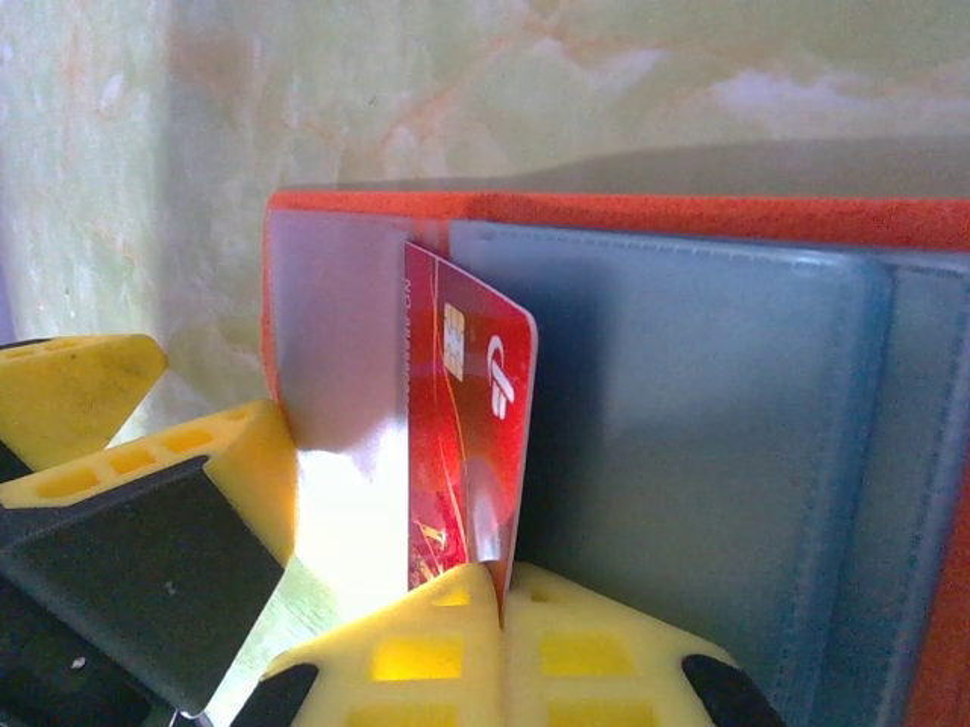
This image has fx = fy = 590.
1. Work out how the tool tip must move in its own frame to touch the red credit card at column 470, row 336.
Left: 0.2 inches, then up: 1.5 inches, then forward: 0.6 inches.
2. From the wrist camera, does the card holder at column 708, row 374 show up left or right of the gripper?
right
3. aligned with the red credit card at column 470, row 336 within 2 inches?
Yes.
